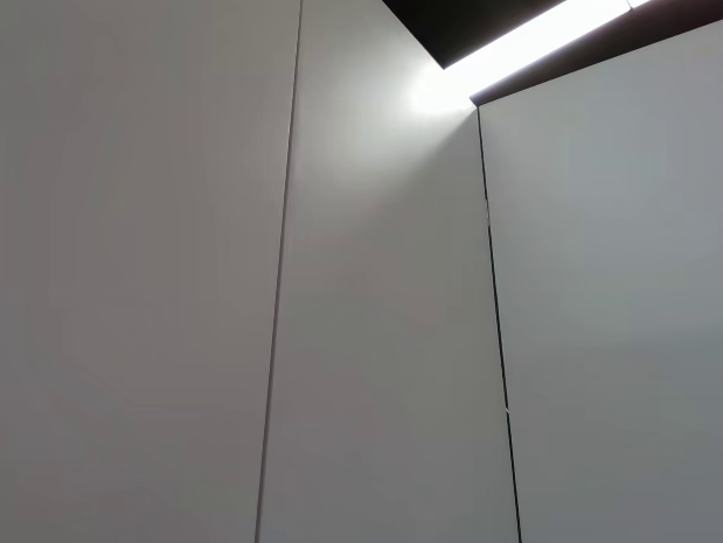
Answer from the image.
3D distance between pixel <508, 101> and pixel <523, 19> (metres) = 1.79
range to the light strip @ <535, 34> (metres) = 2.72
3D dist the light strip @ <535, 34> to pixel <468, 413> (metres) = 2.22
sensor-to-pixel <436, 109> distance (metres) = 1.02
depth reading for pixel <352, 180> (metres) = 0.76
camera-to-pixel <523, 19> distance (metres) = 2.75
